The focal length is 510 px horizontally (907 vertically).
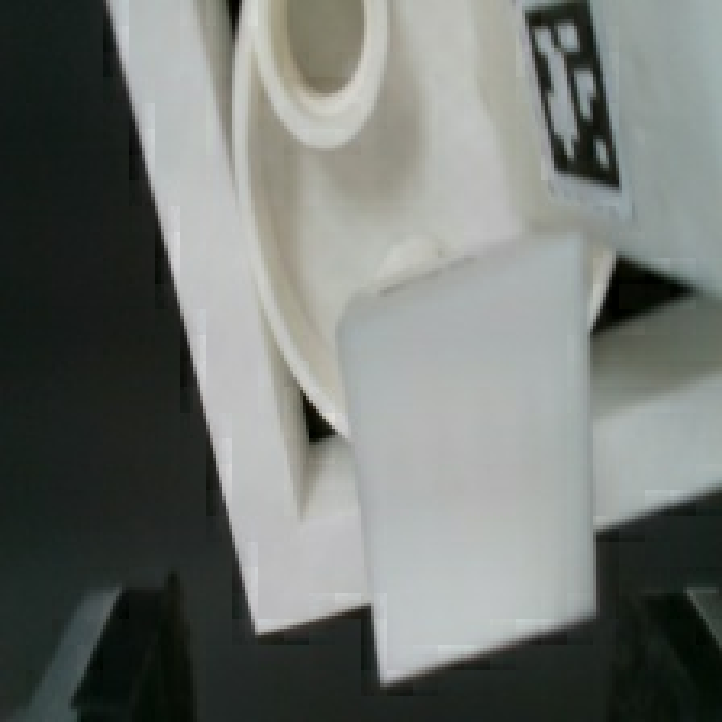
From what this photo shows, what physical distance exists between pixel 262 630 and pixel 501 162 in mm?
110

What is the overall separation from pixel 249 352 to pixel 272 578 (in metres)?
0.042

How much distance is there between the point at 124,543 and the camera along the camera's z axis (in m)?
0.189

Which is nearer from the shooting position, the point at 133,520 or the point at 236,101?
the point at 236,101

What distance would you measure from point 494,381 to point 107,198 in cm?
13.8

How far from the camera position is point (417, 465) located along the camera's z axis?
75 millimetres

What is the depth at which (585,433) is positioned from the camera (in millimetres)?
75

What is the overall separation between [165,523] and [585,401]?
0.158 meters

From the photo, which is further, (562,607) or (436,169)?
(436,169)

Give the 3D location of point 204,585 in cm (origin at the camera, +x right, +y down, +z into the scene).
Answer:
(-6.1, 4.9, 19.3)

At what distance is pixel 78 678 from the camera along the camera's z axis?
0.065 metres

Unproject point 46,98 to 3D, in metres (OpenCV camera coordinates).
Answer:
(-0.097, -0.044, 0.155)

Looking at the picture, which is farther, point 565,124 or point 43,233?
point 43,233

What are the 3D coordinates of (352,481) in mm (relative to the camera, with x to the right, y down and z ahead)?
(-4, 22, 158)

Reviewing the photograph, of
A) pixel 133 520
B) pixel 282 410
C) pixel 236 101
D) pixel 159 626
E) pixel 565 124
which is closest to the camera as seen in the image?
pixel 159 626

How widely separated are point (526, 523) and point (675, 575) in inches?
5.89

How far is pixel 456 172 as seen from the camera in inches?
6.04

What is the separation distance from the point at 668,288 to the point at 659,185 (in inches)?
3.98

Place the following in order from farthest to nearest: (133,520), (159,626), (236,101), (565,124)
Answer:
(133,520), (236,101), (565,124), (159,626)

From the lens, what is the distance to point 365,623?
197 millimetres

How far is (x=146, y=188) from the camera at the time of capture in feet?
0.529

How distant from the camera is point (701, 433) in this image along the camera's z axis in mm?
144

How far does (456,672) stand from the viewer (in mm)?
201
